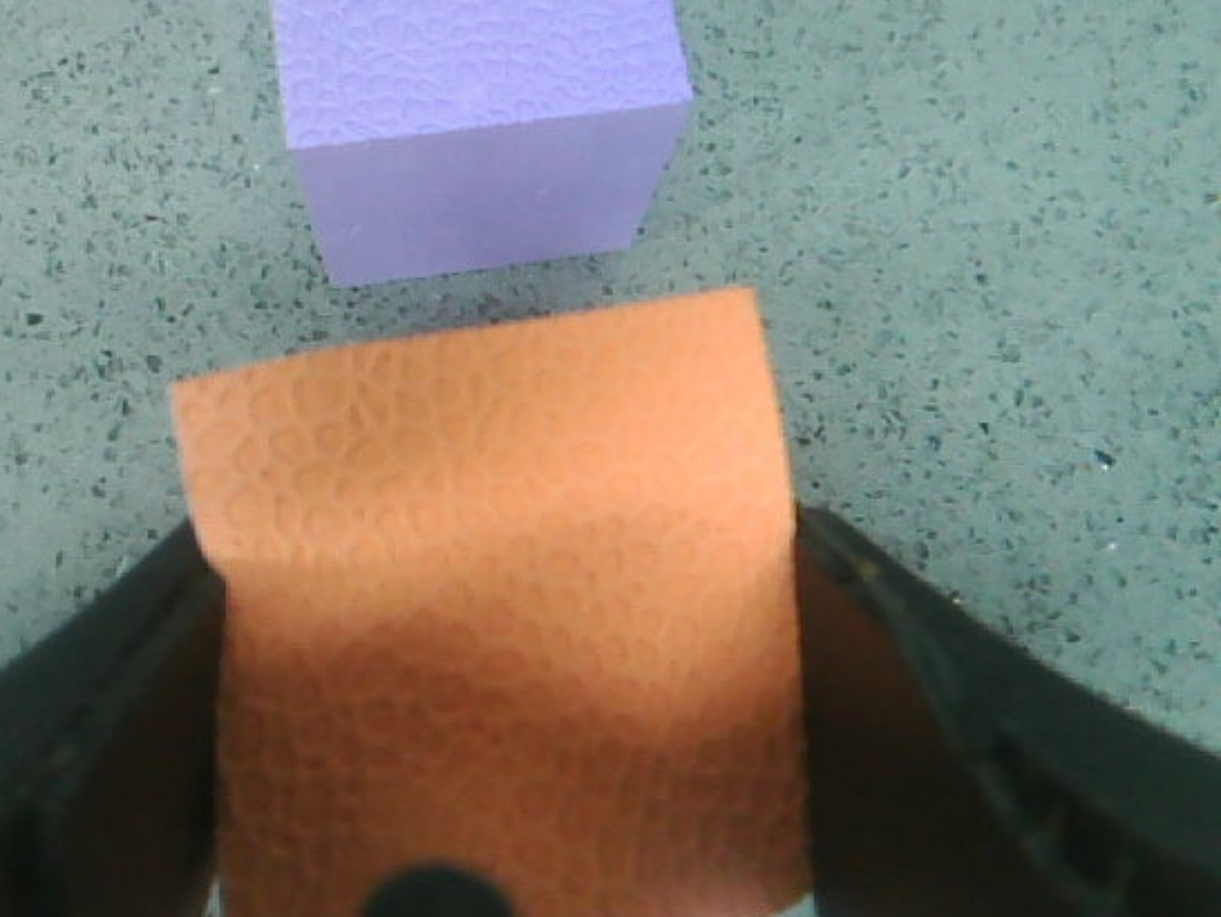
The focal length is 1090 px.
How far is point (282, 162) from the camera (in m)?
0.220
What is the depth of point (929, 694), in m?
0.081
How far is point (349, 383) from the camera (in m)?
0.104
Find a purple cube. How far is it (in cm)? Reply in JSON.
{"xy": [484, 59], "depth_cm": 16.1}
